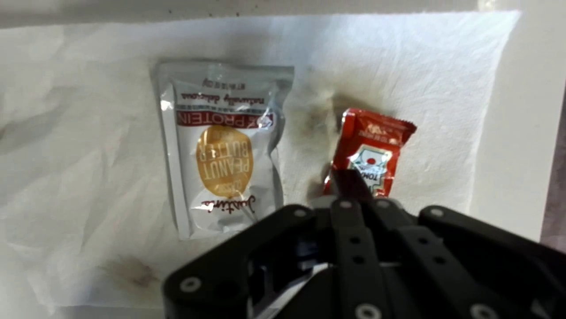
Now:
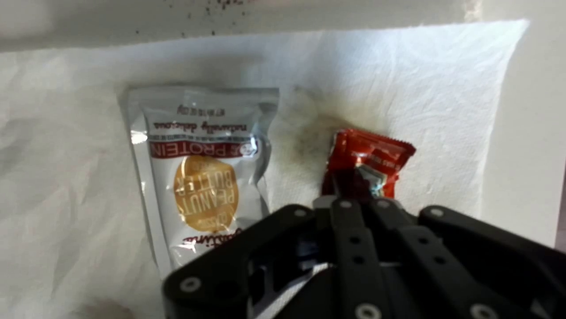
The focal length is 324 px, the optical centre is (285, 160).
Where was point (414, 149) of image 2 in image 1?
[415, 128]
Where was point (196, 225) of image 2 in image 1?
[214, 189]
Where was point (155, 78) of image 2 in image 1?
[184, 53]
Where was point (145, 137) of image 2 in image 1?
[172, 106]
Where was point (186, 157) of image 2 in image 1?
[209, 127]
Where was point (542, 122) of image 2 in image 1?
[533, 108]
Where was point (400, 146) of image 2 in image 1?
[402, 125]
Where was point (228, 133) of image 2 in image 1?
[247, 105]
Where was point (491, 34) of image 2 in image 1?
[487, 23]
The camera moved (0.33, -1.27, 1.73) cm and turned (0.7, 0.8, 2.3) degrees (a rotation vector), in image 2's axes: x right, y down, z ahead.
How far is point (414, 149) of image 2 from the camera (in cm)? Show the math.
Same point in image 1: (415, 128)
Lens distortion: small
Corrected for the turn = (415, 128) rotated by (-0.7, -0.8, -2.3) degrees = (408, 127)
Parallax in y = 127 - 149 = -22 px
Pixels from centre = 127 - 160 = -33 px
Depth = (focal length * move down - pixels from centre * move ahead) / parallax = (324 * (-1.27) - (-33) * 1.73) / (-22) = (-411.48 - (-57.09)) / (-22) = -354.39 / (-22) = 16.1 cm
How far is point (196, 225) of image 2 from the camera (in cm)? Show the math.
Same point in image 1: (214, 189)
Lens distortion: small
Corrected for the turn = (214, 189) rotated by (-0.7, -0.8, -2.3) degrees = (210, 196)
Parallax in y = 196 - 225 = -29 px
Pixels from centre = 196 - 160 = 36 px
Depth = (focal length * move down - pixels from centre * move ahead) / parallax = (324 * (-1.27) - 36 * 1.73) / (-29) = (-411.48 - 62.28) / (-29) = -473.76 / (-29) = 16.3 cm
